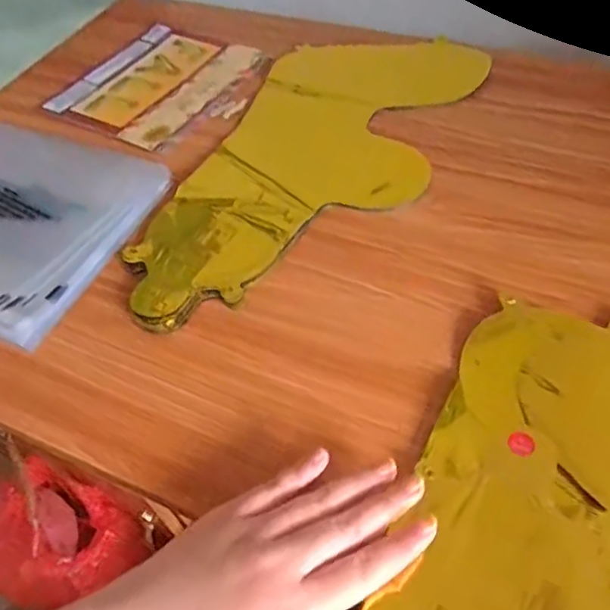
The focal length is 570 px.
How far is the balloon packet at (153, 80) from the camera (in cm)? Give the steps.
Opposite edges: (43, 106), (264, 57)
Real size ≈ 24.0 cm
Apparent size = sqrt((264 - 43)^2 + (106 - 57)^2) = 226 px
Distance from the camera = focal length * real size / apparent size = 570 * 24.0 / 226 = 60.5 cm
